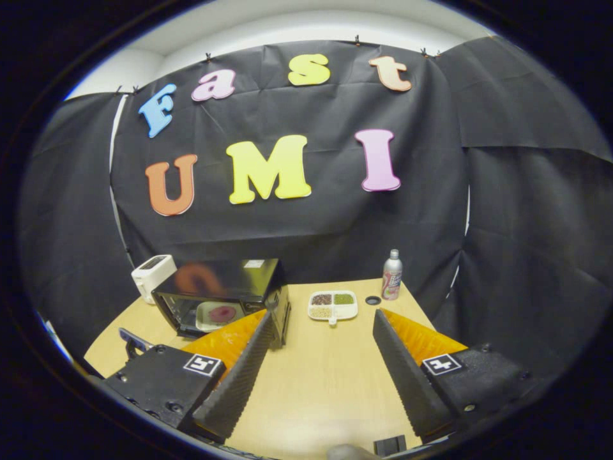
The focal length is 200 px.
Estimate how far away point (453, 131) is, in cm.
64.9
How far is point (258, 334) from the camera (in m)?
0.115
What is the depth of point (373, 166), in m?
0.726
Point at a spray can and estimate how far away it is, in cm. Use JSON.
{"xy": [393, 267], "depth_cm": 57.7}
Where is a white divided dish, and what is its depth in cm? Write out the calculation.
Pixel: (342, 310)
Edges: (307, 308), (357, 306)
Size in the image = sqrt((357 - 307)^2 + (308 - 306)^2) = 50 px
Actual size ≈ 15.2 cm
Depth = focal length * actual size / size in the image = 200 * 15.2 / 50 = 60.8 cm
